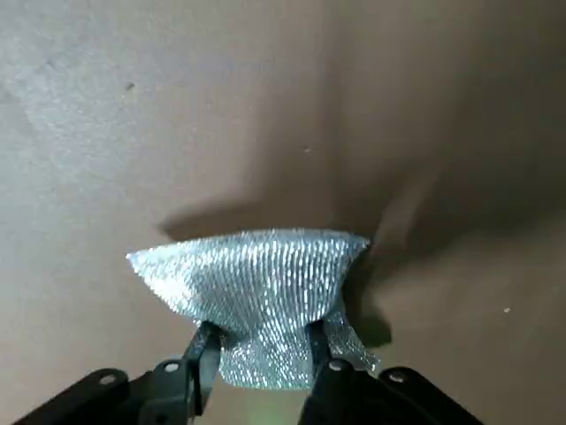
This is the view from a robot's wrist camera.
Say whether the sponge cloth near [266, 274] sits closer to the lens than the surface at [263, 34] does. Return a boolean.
false
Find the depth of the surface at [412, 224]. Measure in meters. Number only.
0.138
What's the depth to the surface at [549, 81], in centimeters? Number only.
10.3
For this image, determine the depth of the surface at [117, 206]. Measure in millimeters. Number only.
135
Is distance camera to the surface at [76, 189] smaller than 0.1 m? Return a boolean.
false
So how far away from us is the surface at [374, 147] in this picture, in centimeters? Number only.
11.7
